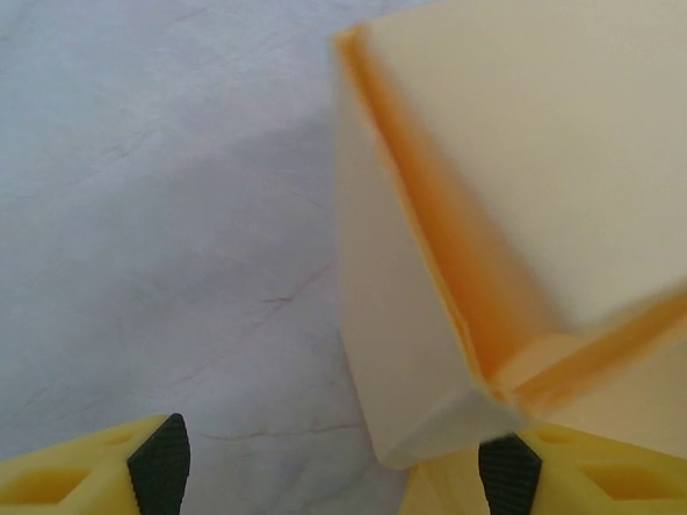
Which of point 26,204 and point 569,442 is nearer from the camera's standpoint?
point 569,442

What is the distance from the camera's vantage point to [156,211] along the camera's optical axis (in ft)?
0.497

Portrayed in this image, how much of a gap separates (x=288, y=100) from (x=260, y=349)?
0.094 m

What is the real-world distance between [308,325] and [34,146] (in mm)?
119

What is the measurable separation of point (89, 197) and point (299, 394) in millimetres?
98

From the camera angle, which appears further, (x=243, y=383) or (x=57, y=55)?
(x=57, y=55)

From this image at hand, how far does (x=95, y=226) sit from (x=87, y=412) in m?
0.060

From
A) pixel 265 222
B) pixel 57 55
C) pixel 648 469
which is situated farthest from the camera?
pixel 57 55

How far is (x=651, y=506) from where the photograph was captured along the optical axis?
5.7 cm

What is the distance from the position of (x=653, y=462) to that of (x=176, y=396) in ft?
0.369

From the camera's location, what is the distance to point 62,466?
0.219ft

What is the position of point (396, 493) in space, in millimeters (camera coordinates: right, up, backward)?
(14, -64, -121)

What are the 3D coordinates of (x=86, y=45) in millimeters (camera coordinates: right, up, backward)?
(-103, 85, -179)

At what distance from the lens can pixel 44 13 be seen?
18.5 cm

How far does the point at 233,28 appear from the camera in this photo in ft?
0.606

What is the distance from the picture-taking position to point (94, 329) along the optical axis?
0.444ft

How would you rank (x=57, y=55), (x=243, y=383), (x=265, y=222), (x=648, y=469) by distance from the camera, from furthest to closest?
(x=57, y=55) → (x=265, y=222) → (x=243, y=383) → (x=648, y=469)

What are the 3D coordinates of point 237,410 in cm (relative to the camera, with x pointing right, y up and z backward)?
(-3.0, -4.4, -12.8)

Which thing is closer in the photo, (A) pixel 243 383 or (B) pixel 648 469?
(B) pixel 648 469

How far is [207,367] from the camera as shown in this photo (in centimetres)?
13.2

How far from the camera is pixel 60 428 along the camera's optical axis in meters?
0.124

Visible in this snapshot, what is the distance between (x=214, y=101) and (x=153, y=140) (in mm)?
27

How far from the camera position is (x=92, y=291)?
14.0 cm
